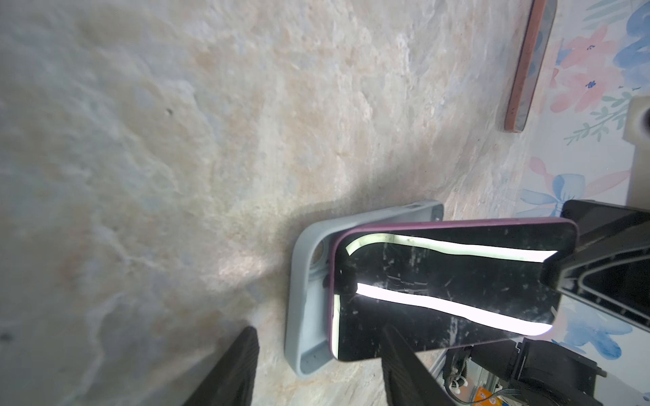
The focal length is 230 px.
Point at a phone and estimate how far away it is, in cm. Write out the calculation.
Location: (445, 279)
Opposite edges: (450, 221), (456, 346)
Apparent size = √((456 − 450)² + (346 − 221)²) = 125 px
Physical size ≈ 7.1 cm
Distance = focal length × physical size ÷ apparent size = 230 × 7.1 ÷ 125 = 13.1 cm
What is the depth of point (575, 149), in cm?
49.2
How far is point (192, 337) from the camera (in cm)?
8.0
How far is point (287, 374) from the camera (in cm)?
11.7
